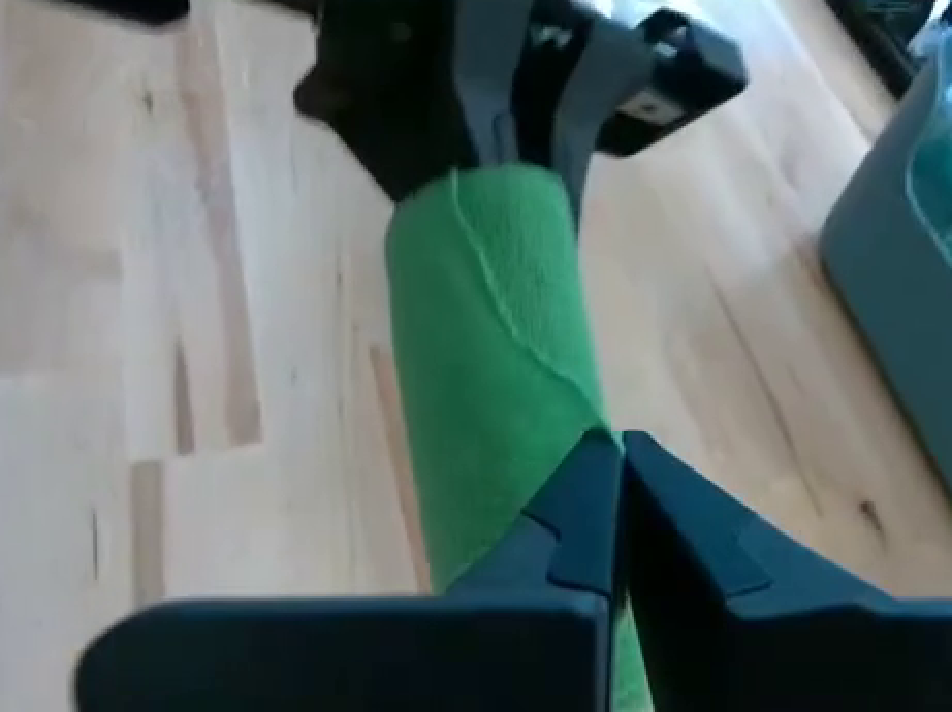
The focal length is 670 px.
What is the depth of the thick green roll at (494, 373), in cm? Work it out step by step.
Physical span ≈ 4.0 cm
Edges: (402, 389), (594, 357)
Span in the image = sqrt((594 - 402)^2 + (389 - 357)^2) = 195 px
Distance = focal length * physical span / span in the image = 670 * 4.0 / 195 = 13.7 cm
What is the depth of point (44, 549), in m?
0.21
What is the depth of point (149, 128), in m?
0.29
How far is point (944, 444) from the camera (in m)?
0.30
